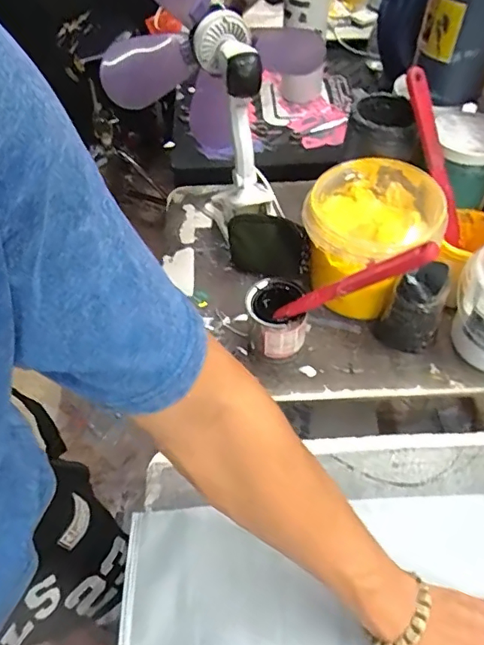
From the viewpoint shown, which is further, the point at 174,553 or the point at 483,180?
the point at 483,180

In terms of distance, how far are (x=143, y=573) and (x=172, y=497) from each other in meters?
0.081

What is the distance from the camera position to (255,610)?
47.3 centimetres

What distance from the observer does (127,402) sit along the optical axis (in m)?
0.316

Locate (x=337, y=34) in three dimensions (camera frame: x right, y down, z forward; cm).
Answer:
(22.1, -66.3, 119.3)

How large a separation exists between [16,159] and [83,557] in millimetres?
562

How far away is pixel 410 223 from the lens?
66.0 centimetres

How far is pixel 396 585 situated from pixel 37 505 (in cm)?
33.4

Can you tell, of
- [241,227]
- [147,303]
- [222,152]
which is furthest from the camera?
[222,152]

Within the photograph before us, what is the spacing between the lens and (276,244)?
0.708 metres

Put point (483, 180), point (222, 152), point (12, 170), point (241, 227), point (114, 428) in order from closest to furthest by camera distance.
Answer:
point (12, 170) < point (483, 180) < point (241, 227) < point (222, 152) < point (114, 428)

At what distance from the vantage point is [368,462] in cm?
55.6

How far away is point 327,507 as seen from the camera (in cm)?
38.9

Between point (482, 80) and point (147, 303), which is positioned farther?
point (482, 80)

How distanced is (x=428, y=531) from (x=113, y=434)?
102.5 centimetres

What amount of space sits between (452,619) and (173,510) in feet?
0.884

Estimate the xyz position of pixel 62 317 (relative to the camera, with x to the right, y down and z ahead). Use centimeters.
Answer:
(-9.3, -0.3, 26.7)

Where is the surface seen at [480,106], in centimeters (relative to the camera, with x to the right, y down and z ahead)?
(32.7, -29.6, 70.9)

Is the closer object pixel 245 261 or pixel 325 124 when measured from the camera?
pixel 245 261

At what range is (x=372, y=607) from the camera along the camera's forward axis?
1.309 ft

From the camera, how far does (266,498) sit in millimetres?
383

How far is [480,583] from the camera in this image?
1.572ft

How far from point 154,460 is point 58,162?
0.399m
